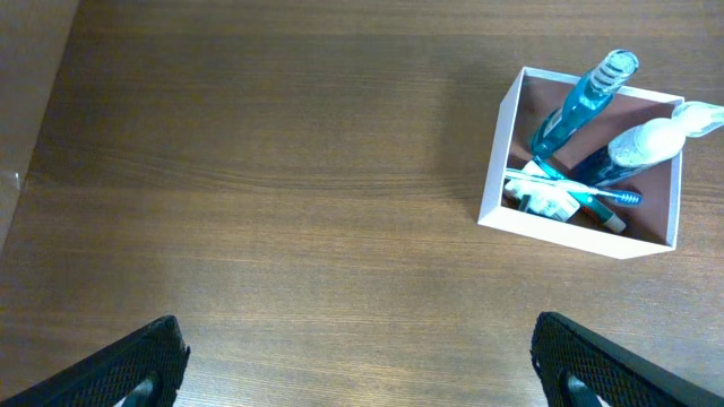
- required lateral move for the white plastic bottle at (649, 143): right
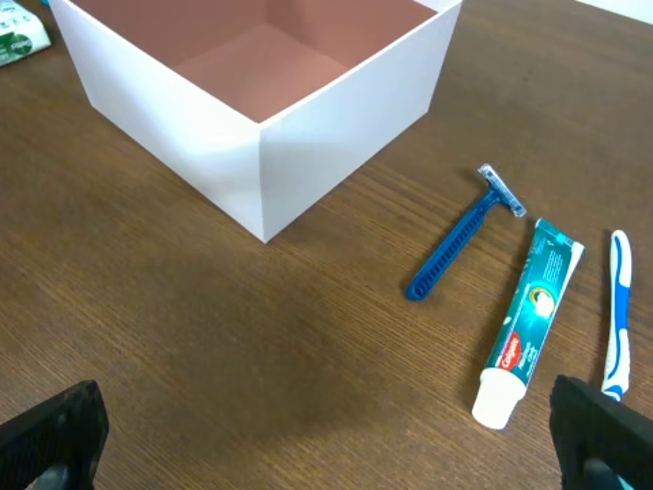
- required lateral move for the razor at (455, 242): right
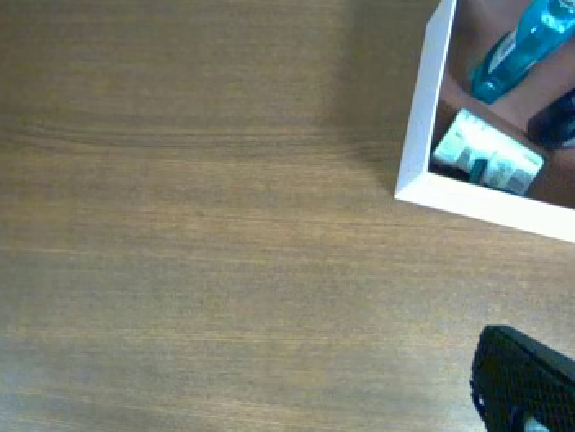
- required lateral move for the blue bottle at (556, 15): right
